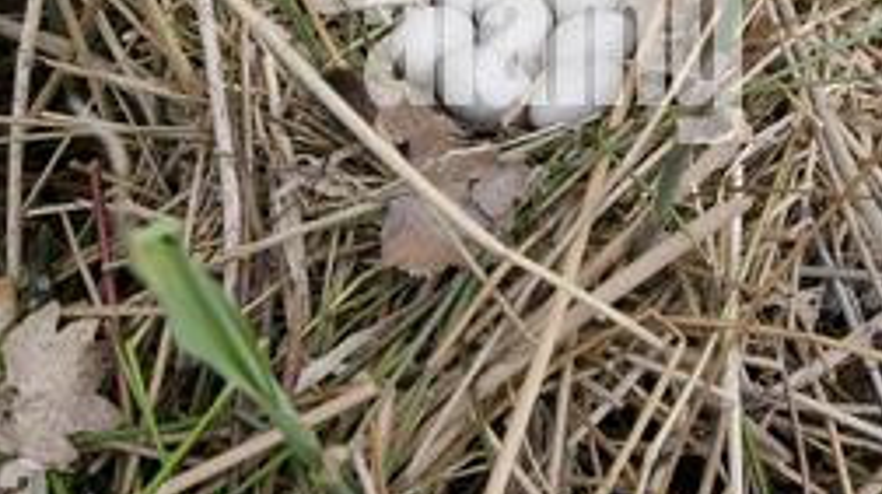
The clutch of egg near (x=512, y=40) sits 4.1 feet from the camera.
Taking depth into account, the white speckled egg near (x=481, y=85) and the surface at (x=232, y=187) are 0.4 feet apart.
In the real scene, the nest made of dry reed near (x=607, y=204) and the clutch of egg near (x=512, y=40) are separated by 0.3 feet, point to point.
From the viewpoint of this photo, the white speckled egg near (x=481, y=85) is 4.0 feet away.
The z-distance from the camera to the brown dried leaf near (x=50, y=390) is 3.8 feet.
The distance between the lens and the nest made of dry reed is 3.9 feet.
distance from the brown dried leaf near (x=50, y=390) to the surface at (x=376, y=8) is roughly 0.9 feet
